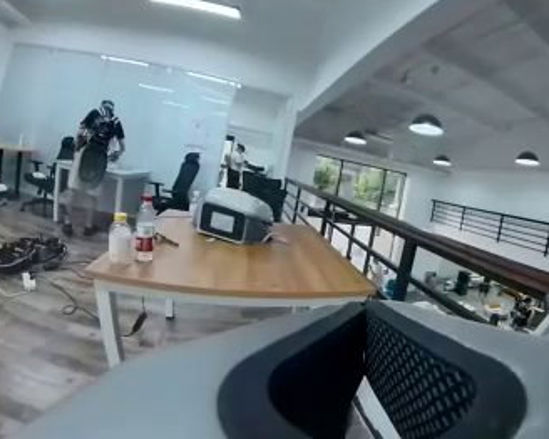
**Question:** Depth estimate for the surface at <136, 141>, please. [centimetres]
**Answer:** Looks like 386.1 centimetres.

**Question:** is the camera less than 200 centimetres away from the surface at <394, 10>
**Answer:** Yes

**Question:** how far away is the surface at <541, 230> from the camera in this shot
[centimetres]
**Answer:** That's 377.1 centimetres.

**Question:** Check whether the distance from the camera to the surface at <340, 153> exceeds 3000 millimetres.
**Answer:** Yes

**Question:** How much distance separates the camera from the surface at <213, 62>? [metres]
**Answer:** The camera is 3.777 metres from the surface at <213, 62>.

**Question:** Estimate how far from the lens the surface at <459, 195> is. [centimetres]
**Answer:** 640.9 centimetres, roughly.

